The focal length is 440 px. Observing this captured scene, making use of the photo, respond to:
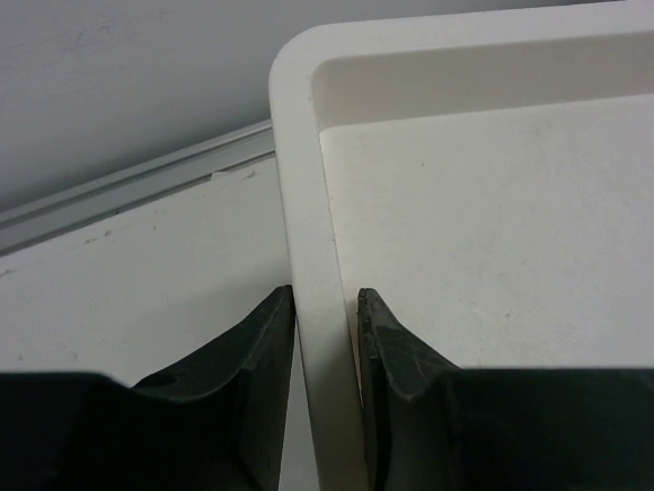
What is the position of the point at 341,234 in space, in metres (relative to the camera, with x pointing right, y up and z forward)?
(0.005, 0.004, 0.160)

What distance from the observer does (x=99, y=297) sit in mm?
387

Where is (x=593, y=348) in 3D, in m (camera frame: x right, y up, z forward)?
(0.092, -0.035, 0.147)

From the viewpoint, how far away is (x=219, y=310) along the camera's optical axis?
385mm

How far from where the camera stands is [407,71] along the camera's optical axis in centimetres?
15.5

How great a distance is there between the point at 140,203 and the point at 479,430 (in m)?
0.440

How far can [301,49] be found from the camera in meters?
0.150

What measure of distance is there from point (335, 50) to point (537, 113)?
88 millimetres

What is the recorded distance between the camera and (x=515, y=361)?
14.6 cm

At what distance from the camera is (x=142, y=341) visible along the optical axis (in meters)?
0.375

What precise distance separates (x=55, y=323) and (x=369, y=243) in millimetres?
336

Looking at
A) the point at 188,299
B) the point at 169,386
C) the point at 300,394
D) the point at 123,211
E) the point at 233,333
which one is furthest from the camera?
the point at 123,211

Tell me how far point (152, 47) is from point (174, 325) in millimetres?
233

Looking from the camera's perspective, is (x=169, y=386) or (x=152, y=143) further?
(x=152, y=143)

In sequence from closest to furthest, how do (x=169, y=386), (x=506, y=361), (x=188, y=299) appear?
(x=169, y=386), (x=506, y=361), (x=188, y=299)

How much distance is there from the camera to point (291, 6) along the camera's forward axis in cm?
39.2

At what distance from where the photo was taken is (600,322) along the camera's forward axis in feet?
0.492

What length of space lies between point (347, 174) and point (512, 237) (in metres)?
0.066

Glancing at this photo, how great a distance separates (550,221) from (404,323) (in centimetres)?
6.9

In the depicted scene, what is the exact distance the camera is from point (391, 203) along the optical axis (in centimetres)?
16.5

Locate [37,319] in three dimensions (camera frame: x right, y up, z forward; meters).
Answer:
(-0.246, -0.063, 0.380)

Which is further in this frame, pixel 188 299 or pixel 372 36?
pixel 188 299

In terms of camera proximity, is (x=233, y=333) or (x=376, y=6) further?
(x=376, y=6)
